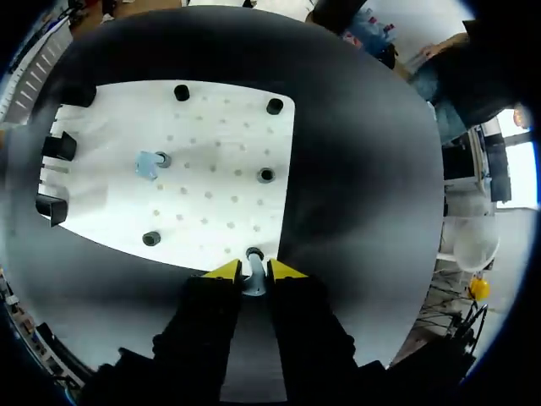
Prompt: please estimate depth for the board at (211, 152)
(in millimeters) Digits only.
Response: 133

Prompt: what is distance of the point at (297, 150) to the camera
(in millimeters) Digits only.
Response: 154

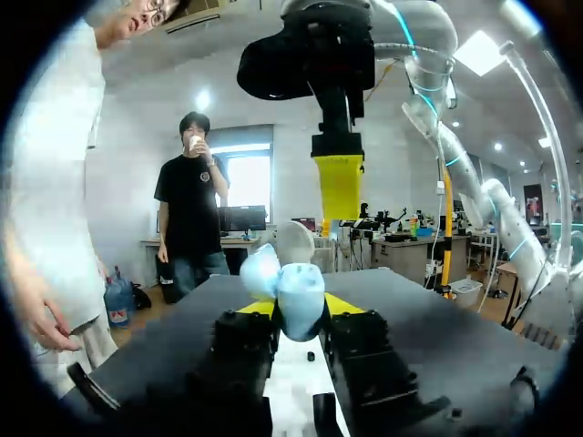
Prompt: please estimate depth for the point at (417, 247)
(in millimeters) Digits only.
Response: 1432

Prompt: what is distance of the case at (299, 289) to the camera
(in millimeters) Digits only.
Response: 97

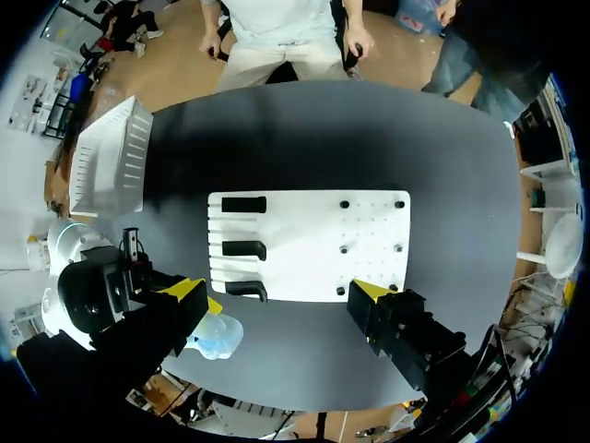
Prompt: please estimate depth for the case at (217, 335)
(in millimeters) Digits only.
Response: 96

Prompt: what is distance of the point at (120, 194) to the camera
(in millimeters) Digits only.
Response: 255

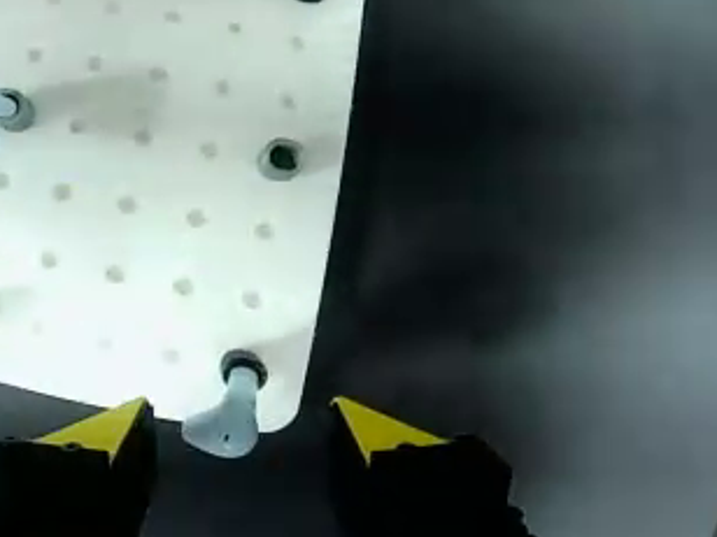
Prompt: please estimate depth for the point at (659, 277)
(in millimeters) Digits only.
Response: 217

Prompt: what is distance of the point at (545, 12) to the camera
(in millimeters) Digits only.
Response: 188

